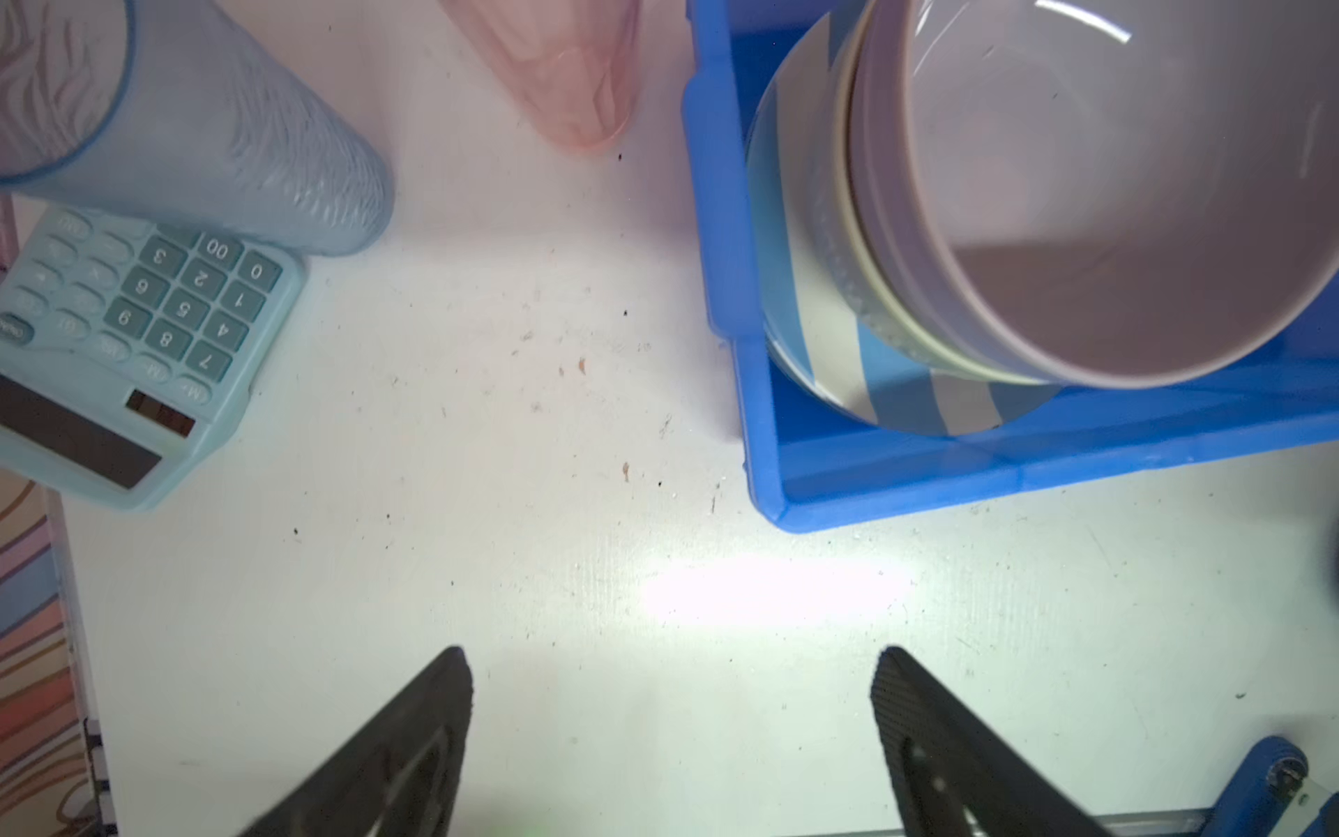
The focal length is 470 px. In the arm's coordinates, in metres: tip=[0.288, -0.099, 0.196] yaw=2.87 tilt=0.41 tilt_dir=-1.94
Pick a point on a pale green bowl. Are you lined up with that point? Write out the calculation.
Pale green bowl: at (862, 290)
Going straight down, the gripper lands at: (655, 480)
Offset right in the image ≈ 0.073 m
Offset up in the image ≈ 0.086 m
Image right, in the arm's axes = (cos(yaw), sin(yaw)) = (cos(2.87), sin(2.87)) = (-0.963, 0.268)
Image up, in the arm's axes = (-sin(yaw), cos(yaw)) = (-0.268, -0.963)
Move = offset right × image right + offset up × image up = 0.073 × (-0.963, 0.268) + 0.086 × (-0.268, -0.963) = (-0.093, -0.063) m
Target = tip + move = (0.288, -0.099) + (-0.093, -0.063) = (0.195, -0.162) m
Distance to move = √((-0.093)² + (-0.063)²) = 0.112 m
Lined up (within 0.02 m)? 0.112 ≥ 0.02, so no
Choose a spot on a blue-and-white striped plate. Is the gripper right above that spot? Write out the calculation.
Blue-and-white striped plate: at (804, 311)
Going straight down, the gripper lands at: (655, 480)
Offset right in the image ≈ 0.071 m
Offset up in the image ≈ 0.087 m
Image right, in the arm's axes = (cos(yaw), sin(yaw)) = (cos(2.87), sin(2.87)) = (-0.963, 0.268)
Image up, in the arm's axes = (-sin(yaw), cos(yaw)) = (-0.268, -0.963)
Move = offset right × image right + offset up × image up = 0.071 × (-0.963, 0.268) + 0.087 × (-0.268, -0.963) = (-0.092, -0.065) m
Target = tip + move = (0.288, -0.099) + (-0.092, -0.065) = (0.196, -0.164) m
Distance to move = √((-0.092)² + (-0.065)²) = 0.113 m
Lined up (within 0.02 m)? 0.113 ≥ 0.02, so no
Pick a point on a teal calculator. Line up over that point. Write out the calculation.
Teal calculator: at (131, 347)
Going straight down, the gripper lands at: (655, 480)
Offset right in the image ≈ -0.270 m
Offset up in the image ≈ 0.072 m
Image right, in the arm's axes = (cos(yaw), sin(yaw)) = (cos(2.87), sin(2.87)) = (-0.963, 0.268)
Image up, in the arm's axes = (-sin(yaw), cos(yaw)) = (-0.268, -0.963)
Move = offset right × image right + offset up × image up = -0.270 × (-0.963, 0.268) + 0.072 × (-0.268, -0.963) = (0.241, -0.142) m
Target = tip + move = (0.288, -0.099) + (0.241, -0.142) = (0.529, -0.241) m
Distance to move = √(0.241² + (-0.142)²) = 0.280 m
Lined up already (within 0.02 m)? 0.280 ≥ 0.02, so no
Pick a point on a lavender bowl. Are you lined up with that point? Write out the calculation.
Lavender bowl: at (1086, 217)
Going straight down, the gripper lands at: (655, 480)
Offset right in the image ≈ 0.164 m
Offset up in the image ≈ 0.114 m
Image right, in the arm's axes = (cos(yaw), sin(yaw)) = (cos(2.87), sin(2.87)) = (-0.963, 0.268)
Image up, in the arm's axes = (-sin(yaw), cos(yaw)) = (-0.268, -0.963)
Move = offset right × image right + offset up × image up = 0.164 × (-0.963, 0.268) + 0.114 × (-0.268, -0.963) = (-0.188, -0.066) m
Target = tip + move = (0.288, -0.099) + (-0.188, -0.066) = (0.100, -0.165) m
Distance to move = √((-0.188)² + (-0.066)²) = 0.199 m
Lined up (within 0.02 m)? 0.199 ≥ 0.02, so no
